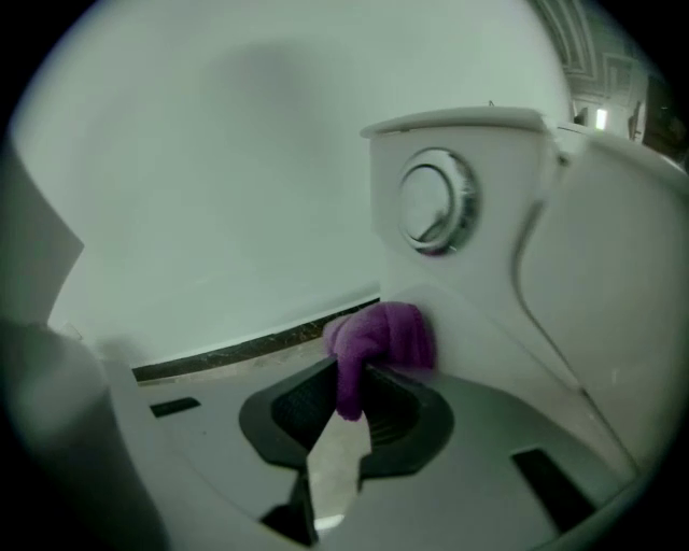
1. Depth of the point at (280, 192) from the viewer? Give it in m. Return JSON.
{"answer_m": 0.304}
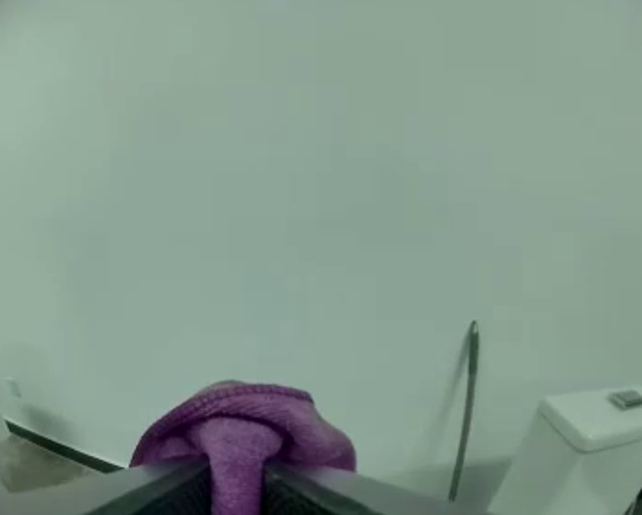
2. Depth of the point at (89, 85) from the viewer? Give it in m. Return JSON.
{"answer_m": 0.660}
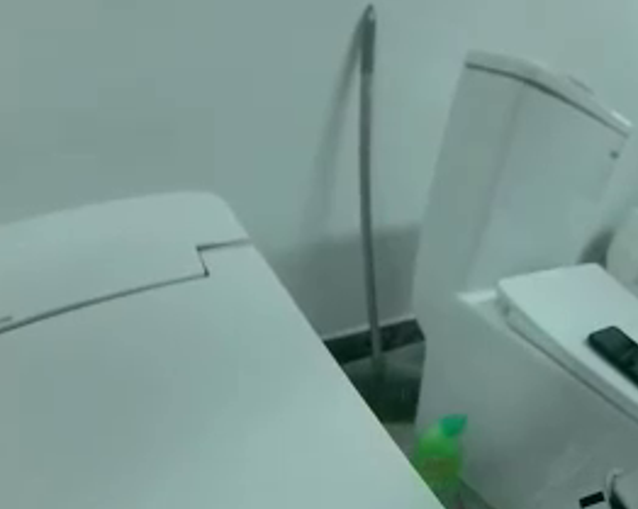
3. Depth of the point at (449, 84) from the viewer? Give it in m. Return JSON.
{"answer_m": 0.814}
